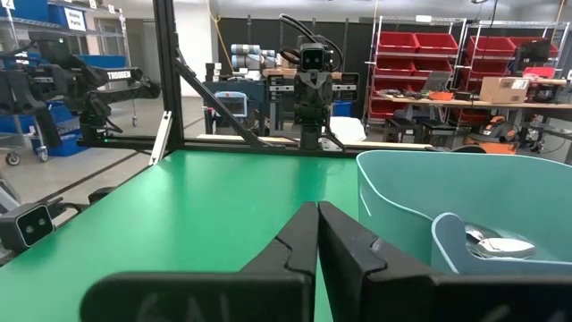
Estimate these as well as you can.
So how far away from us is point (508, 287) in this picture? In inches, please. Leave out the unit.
1.4
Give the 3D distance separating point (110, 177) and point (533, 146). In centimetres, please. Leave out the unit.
477.7
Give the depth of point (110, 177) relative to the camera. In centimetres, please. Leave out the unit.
276.6
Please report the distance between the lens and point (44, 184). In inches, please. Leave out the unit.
101.3
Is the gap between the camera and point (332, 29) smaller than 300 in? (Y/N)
Y.
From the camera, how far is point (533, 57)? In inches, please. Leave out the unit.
141.2
